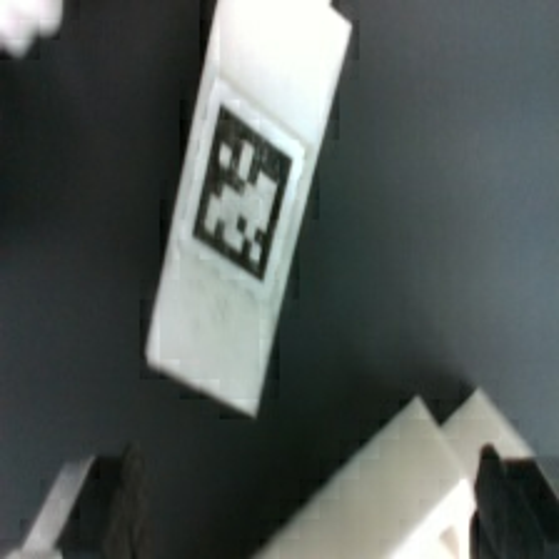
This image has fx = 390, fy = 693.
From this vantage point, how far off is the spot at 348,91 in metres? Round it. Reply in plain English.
From the lens, the spot at 348,91 is about 0.13 meters away.
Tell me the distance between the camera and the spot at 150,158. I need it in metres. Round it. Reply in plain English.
In this image, the depth of the spot at 150,158 is roughly 0.12 meters.
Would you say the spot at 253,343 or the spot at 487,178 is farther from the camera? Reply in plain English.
Depth comparison of the spot at 253,343 and the spot at 487,178: the farther is the spot at 487,178.
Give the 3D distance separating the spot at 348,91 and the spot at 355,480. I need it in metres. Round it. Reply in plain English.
The spot at 355,480 lies at a distance from the spot at 348,91 of about 0.08 meters.
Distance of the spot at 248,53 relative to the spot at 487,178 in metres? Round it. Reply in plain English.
The distance of the spot at 487,178 from the spot at 248,53 is about 0.10 meters.
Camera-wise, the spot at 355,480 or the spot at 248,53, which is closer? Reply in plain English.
For the spot at 355,480 versus the spot at 248,53, closer to the camera is the spot at 248,53.
